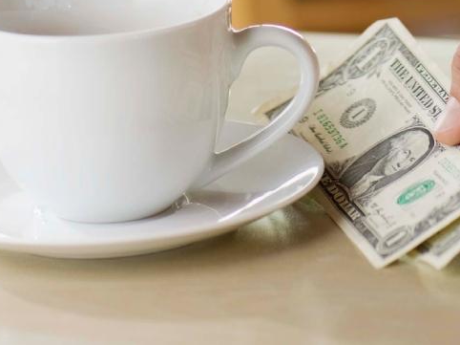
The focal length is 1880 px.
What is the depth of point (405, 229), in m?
0.62
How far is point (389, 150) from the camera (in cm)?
68.2
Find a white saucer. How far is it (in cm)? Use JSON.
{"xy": [26, 228], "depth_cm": 63.1}
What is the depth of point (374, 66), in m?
0.73
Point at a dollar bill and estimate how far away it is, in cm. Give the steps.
Location: (396, 148)
Opposite edges: (345, 56), (442, 228)
Apparent size = √((442 − 345)² + (228 − 56)²) = 197 px
True size ≈ 7.1 cm
Depth = focal length × true size ÷ apparent size = 1880 × 7.1 ÷ 197 = 67.8 cm
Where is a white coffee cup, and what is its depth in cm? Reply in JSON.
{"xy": [118, 88], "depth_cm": 60.5}
